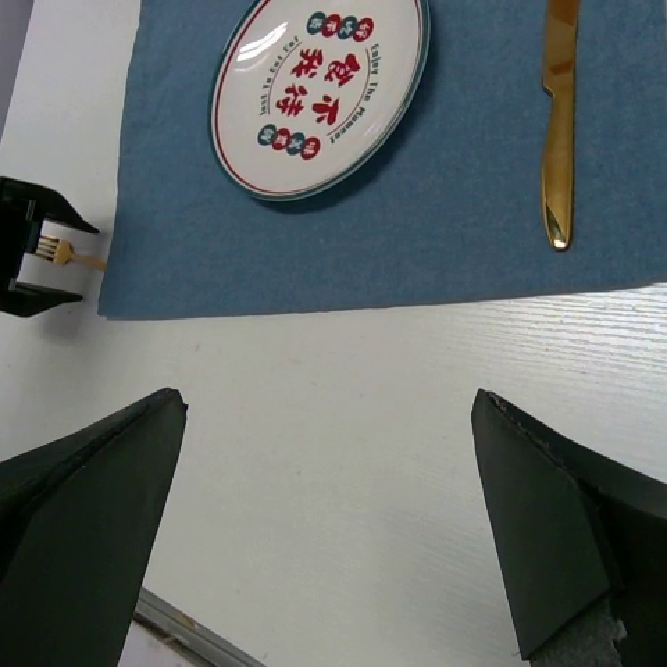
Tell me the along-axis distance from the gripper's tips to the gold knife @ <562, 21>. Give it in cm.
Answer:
I'd say 27.4 centimeters.
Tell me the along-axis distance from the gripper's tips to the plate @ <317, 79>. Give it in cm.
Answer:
I'd say 34.0 centimeters.
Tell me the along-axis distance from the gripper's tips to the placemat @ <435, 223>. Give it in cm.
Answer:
I'd say 20.1 centimeters.
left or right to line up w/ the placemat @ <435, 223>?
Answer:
Right, judging by the image.
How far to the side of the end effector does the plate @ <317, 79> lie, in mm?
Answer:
22 millimeters to the left, roughly.
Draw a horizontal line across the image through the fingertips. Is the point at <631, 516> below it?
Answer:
Yes.
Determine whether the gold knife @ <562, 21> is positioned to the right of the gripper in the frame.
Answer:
Yes
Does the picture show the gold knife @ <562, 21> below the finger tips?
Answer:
No.
